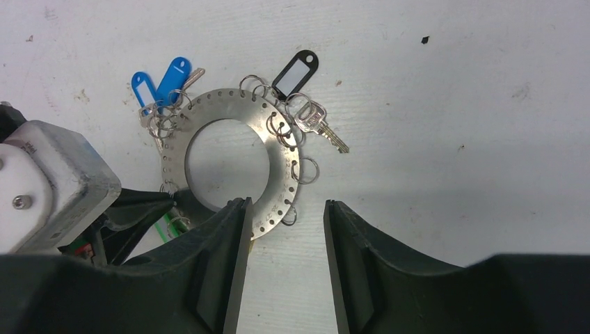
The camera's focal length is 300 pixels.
> To get to the blue-tagged key at (177, 74), must the silver key at (310, 116) move right or left in the picture?
left
> Is advancing the gripper 70 mm enough to take its fingertips past the blue-tagged key at (177, 74)?
no
